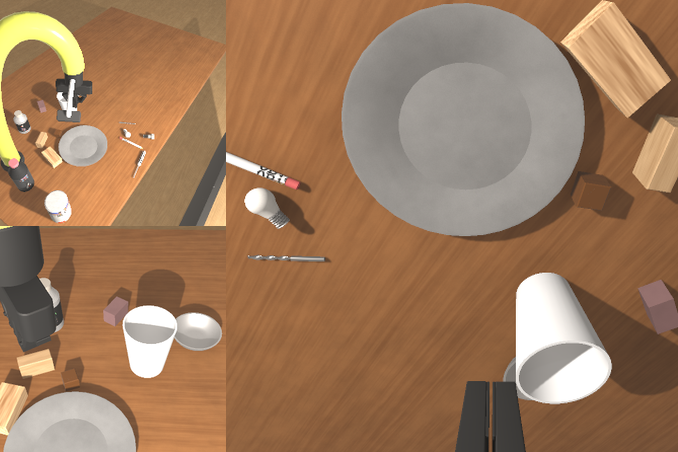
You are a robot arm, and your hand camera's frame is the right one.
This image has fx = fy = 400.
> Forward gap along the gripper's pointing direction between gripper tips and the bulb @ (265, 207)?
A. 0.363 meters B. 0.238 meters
B
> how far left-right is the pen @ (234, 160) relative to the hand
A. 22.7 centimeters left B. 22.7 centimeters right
A
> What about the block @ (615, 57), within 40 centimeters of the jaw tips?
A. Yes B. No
A
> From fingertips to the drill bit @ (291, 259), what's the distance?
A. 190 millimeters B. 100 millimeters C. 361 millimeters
C
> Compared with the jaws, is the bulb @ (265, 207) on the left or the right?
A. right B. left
B
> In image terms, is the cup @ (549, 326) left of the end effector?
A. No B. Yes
A
